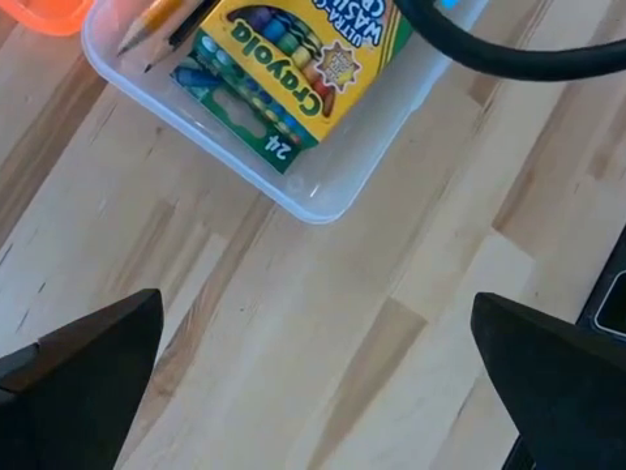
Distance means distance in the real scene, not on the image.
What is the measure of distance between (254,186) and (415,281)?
0.109m

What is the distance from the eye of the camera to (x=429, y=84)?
8.01 inches

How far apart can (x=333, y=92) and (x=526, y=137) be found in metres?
0.145

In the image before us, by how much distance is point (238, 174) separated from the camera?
21.4cm

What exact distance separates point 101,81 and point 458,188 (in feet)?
0.661

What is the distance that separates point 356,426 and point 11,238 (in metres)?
0.204

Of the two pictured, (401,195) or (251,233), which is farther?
(401,195)

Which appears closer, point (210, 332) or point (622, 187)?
point (210, 332)

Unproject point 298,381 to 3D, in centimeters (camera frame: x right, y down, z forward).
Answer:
(-0.9, 8.0, 23.0)

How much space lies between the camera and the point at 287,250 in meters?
0.225

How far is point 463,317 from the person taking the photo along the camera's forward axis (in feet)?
0.862

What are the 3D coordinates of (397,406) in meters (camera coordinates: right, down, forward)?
(0.049, 0.101, 0.251)

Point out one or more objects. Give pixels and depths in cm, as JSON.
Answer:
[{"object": "yellow-green crayon pack", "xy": [286, 65], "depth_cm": 18.6}]

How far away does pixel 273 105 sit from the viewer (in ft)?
0.625

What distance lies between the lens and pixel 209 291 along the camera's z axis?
21.3 cm

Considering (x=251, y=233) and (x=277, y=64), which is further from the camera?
(x=251, y=233)

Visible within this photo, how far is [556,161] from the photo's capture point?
28.0 cm

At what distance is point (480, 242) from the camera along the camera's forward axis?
264 mm
